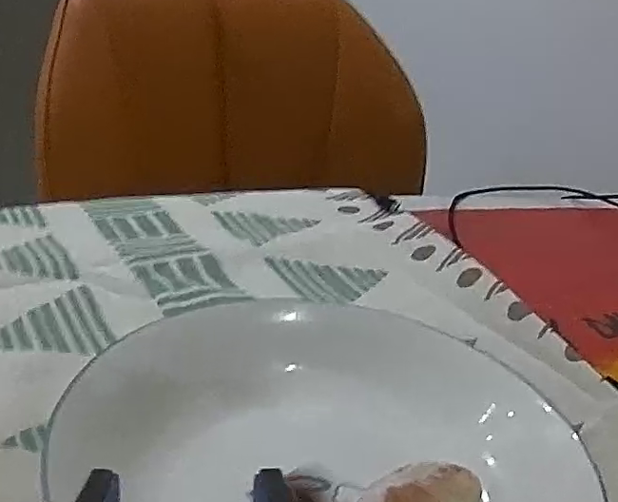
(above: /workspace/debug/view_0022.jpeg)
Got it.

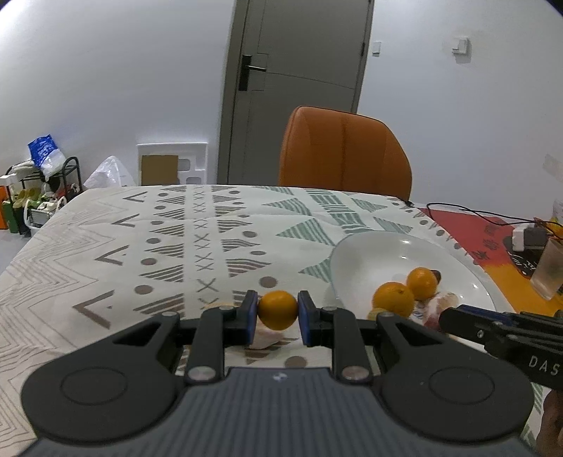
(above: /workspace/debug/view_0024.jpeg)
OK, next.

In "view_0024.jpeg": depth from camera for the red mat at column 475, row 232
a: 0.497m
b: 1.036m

a

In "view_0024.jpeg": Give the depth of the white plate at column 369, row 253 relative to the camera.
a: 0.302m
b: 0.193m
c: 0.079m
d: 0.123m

a

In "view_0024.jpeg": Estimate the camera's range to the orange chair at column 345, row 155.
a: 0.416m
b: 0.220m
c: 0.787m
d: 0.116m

c

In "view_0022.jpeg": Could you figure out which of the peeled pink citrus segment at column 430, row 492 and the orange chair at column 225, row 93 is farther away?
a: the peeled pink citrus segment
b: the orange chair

b

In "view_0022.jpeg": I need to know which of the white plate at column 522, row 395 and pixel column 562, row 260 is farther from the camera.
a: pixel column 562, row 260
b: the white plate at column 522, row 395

a

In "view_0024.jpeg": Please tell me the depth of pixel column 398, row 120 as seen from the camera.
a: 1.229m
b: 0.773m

a

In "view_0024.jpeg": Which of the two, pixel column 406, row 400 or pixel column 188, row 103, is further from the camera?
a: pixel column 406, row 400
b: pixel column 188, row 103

b

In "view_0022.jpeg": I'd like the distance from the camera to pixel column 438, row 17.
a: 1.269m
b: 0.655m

a

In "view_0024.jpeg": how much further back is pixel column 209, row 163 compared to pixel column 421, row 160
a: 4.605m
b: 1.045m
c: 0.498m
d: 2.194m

c

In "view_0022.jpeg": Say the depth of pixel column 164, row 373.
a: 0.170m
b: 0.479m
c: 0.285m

c

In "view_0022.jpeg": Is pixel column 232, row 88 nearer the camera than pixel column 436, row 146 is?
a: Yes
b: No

a

